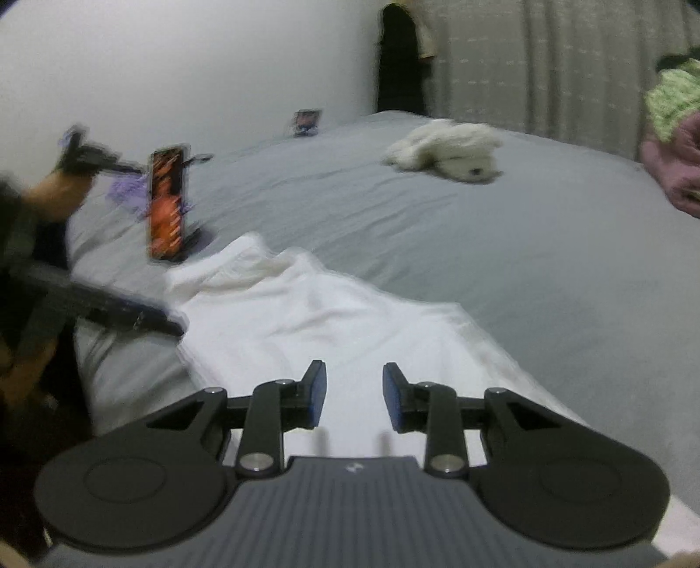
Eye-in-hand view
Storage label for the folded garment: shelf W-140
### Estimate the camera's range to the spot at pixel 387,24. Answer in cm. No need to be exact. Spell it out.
one hundred ninety-five centimetres

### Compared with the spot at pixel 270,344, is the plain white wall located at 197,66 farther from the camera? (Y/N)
Y

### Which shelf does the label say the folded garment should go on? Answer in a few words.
Shelf W-140

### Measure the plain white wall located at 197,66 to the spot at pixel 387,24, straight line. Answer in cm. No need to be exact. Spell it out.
one hundred fifty-seven centimetres

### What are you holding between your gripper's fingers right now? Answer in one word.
Nothing

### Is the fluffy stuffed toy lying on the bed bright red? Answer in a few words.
No, it's white.

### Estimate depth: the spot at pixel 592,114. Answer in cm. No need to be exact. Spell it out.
one hundred fifty-five centimetres

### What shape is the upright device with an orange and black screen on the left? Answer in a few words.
A tall, thin rectangle

